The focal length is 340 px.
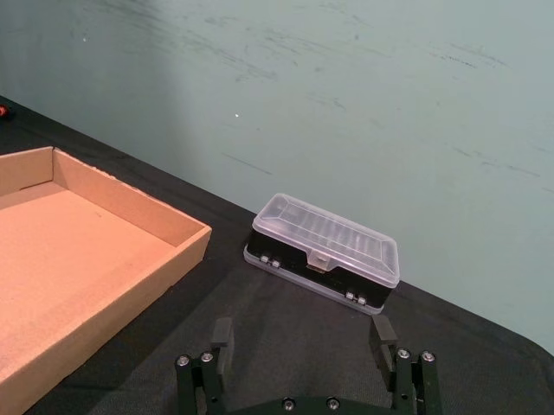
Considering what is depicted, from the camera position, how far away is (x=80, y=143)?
0.471 metres

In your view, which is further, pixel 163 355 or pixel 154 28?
pixel 154 28

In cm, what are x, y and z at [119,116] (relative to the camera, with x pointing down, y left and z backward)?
(-22.1, 37.4, -81.2)

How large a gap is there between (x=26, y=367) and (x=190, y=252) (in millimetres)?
152

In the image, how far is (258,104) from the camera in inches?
26.96

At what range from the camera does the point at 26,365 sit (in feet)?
0.527

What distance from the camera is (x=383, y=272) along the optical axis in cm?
33.5

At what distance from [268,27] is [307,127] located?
0.645 feet

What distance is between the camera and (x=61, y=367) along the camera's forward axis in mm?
189

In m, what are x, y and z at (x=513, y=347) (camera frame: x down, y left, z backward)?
(0.157, -0.266, -0.378)

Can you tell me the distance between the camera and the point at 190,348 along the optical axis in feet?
0.816

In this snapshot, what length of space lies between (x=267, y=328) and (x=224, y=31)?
583 millimetres

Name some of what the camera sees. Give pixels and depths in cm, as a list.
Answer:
- plastic case [324, 251]: 33.8 cm

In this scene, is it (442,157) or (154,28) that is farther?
(154,28)

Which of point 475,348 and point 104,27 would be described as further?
point 104,27

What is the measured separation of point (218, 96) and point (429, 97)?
1.331 ft

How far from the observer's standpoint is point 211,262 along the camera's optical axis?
343 millimetres

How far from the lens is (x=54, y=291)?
0.253 metres
